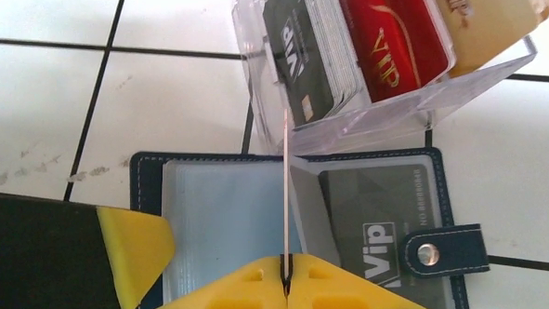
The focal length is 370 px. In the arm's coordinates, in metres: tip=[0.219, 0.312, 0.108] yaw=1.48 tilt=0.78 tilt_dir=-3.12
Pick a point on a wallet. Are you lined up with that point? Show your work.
Wallet: pixel (371, 213)
Going straight down, the gripper lands at: (309, 269)
Gap right in the image ≈ 0.032 m
Gap up in the image ≈ 0.026 m
Image right, in the arm's axes = (cos(yaw), sin(yaw)) = (cos(1.48), sin(1.48)) = (0.091, 0.996)
Image up, in the arm's axes = (-sin(yaw), cos(yaw)) = (-0.996, 0.091)
Move = gap right × image right + gap up × image up = 0.032 × (0.091, 0.996) + 0.026 × (-0.996, 0.091) = (-0.023, 0.034) m
Goal = tip + move = (0.219, 0.312) + (-0.023, 0.034) = (0.196, 0.346) m
Distance to move = √((-0.023)² + 0.034²) = 0.041 m
Lined up (within 0.02 m)? 0.041 ≥ 0.02, so no
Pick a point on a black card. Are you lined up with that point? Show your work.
Black card: pixel (286, 15)
Going straight down, the gripper lands at: (309, 269)
Gap right in the image ≈ -0.004 m
Gap up in the image ≈ 0.125 m
Image right, in the arm's axes = (cos(yaw), sin(yaw)) = (cos(1.48), sin(1.48)) = (0.091, 0.996)
Image up, in the arm's axes = (-sin(yaw), cos(yaw)) = (-0.996, 0.091)
Move = gap right × image right + gap up × image up = -0.004 × (0.091, 0.996) + 0.125 × (-0.996, 0.091) = (-0.125, 0.007) m
Goal = tip + move = (0.219, 0.312) + (-0.125, 0.007) = (0.094, 0.319) m
Distance to move = √((-0.125)² + 0.007²) = 0.125 m
Lined up (within 0.02 m)? 0.125 ≥ 0.02, so no
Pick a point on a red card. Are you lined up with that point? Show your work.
Red card: pixel (396, 24)
Going straight down, the gripper lands at: (309, 269)
Gap right in the image ≈ 0.047 m
Gap up in the image ≈ 0.106 m
Image right, in the arm's axes = (cos(yaw), sin(yaw)) = (cos(1.48), sin(1.48)) = (0.091, 0.996)
Image up, in the arm's axes = (-sin(yaw), cos(yaw)) = (-0.996, 0.091)
Move = gap right × image right + gap up × image up = 0.047 × (0.091, 0.996) + 0.106 × (-0.996, 0.091) = (-0.101, 0.056) m
Goal = tip + move = (0.219, 0.312) + (-0.101, 0.056) = (0.118, 0.368) m
Distance to move = √((-0.101)² + 0.056²) = 0.115 m
Lined up (within 0.02 m)? 0.115 ≥ 0.02, so no
